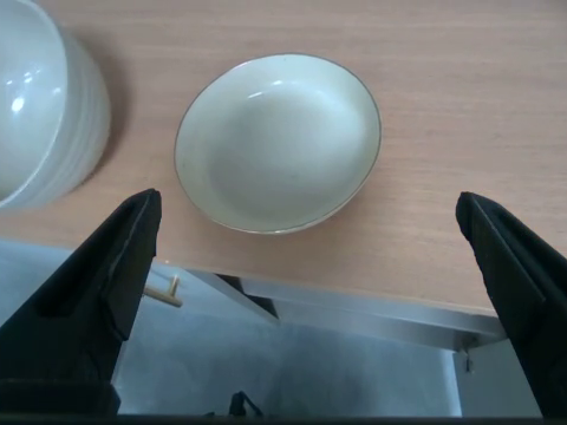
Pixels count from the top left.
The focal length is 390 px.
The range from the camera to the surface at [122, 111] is 0.332 m.
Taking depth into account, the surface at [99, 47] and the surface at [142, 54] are 0.051 m apart.
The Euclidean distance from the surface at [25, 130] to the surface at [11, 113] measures 0.017 m.
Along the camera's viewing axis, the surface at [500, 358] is 0.582 m out.
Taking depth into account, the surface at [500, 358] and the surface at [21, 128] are 0.672 m apart.
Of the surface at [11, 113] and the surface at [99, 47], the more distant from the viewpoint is the surface at [99, 47].
